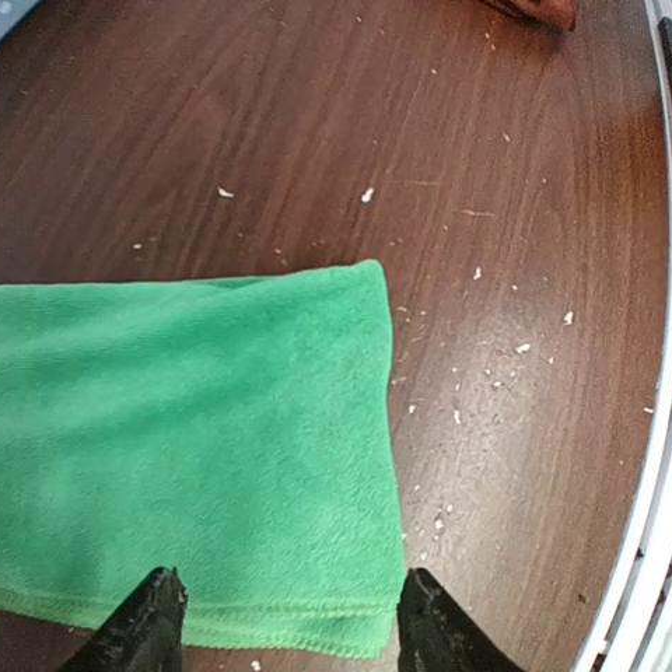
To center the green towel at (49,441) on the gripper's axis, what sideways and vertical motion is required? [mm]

left: 100 millimeters and down: 22 millimeters

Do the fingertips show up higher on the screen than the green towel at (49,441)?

no

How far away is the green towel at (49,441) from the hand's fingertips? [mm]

~132 millimeters

